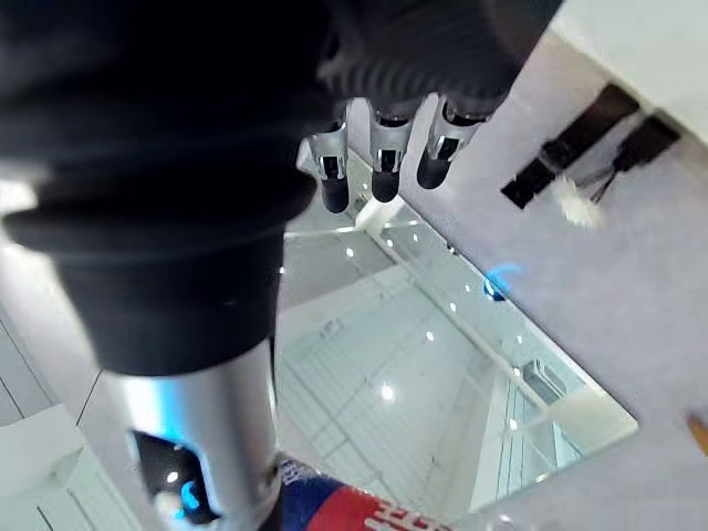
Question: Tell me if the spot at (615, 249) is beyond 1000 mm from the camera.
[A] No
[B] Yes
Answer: A

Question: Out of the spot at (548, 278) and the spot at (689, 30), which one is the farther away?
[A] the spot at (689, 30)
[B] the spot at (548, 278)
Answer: B

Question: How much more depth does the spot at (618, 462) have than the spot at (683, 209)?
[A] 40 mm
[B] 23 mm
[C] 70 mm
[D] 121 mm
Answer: D

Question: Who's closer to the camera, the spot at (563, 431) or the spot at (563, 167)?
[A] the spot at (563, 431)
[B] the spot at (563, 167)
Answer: B

